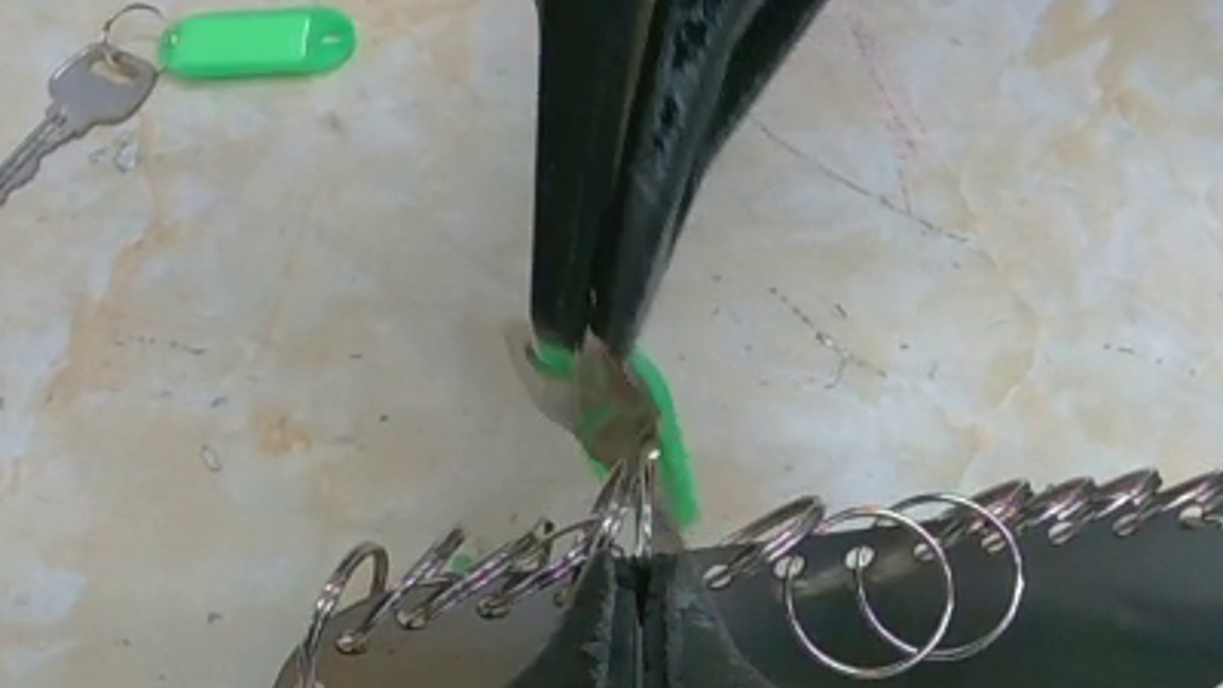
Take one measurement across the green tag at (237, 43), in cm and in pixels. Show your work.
True size ~ 4.7 cm
Endpoints: (160, 47), (352, 39)
Size in pixels = sqrt((352 - 160)**2 + (47 - 39)**2) = 192 px
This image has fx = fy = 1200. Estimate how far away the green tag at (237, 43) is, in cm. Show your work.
Depth = focal length * true size / size in pixels = 1200 * 4.7 / 192 = 29.4 cm
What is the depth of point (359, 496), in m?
0.245
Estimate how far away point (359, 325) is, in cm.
26.3
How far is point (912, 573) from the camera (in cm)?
16.4
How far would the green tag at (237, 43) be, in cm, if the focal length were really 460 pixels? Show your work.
Depth = focal length * true size / size in pixels = 460 * 4.7 / 192 = 11.3 cm
